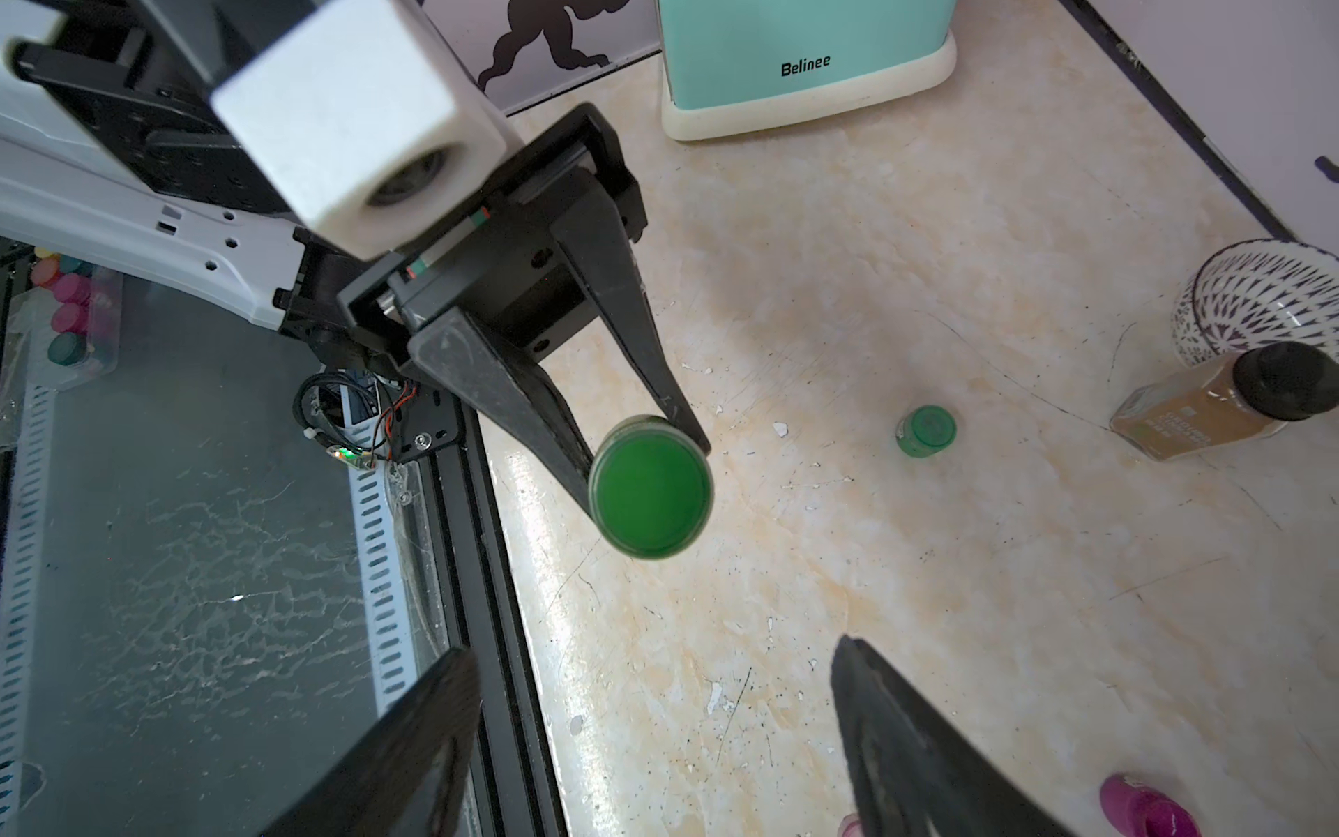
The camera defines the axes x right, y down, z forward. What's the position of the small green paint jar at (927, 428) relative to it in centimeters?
(21.0, 1.8, 35.8)
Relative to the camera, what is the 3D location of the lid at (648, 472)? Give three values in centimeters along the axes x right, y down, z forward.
(-0.1, 1.7, 12.1)
